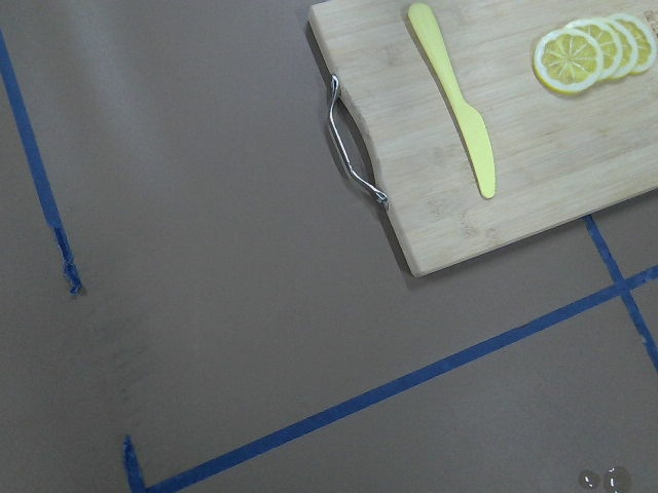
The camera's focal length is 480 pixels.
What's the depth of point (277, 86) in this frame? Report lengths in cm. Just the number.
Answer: 39.1
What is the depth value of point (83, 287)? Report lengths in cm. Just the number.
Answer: 34.1
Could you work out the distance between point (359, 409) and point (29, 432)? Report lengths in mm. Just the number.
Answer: 225
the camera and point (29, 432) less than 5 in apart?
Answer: No
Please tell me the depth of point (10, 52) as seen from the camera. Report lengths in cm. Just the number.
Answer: 36.9
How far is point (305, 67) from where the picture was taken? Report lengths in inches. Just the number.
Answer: 15.7
